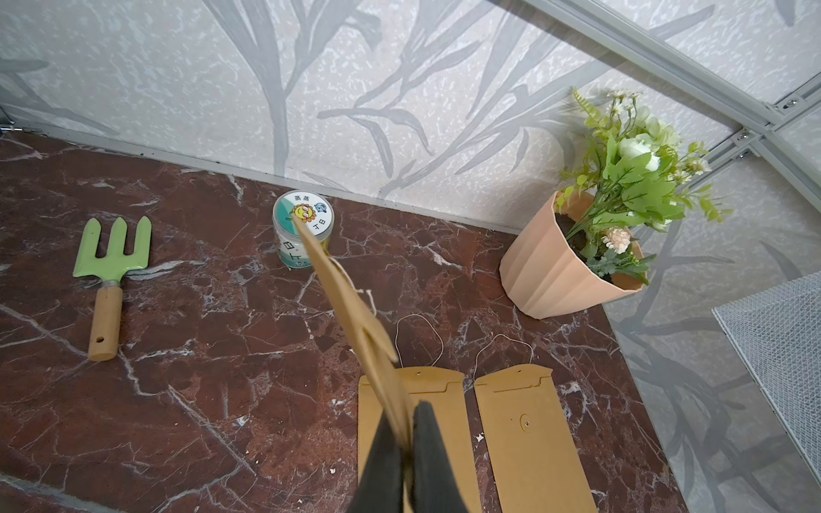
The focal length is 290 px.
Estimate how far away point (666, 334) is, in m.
0.635
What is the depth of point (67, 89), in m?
0.411
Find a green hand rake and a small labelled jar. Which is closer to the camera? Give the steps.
Green hand rake: pixel (107, 268), depth ≈ 36.2 cm
Small labelled jar: pixel (303, 207), depth ≈ 42.1 cm
Compare the depths: 36.2 < 42.1
Answer: green hand rake
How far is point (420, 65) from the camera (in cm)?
42.7
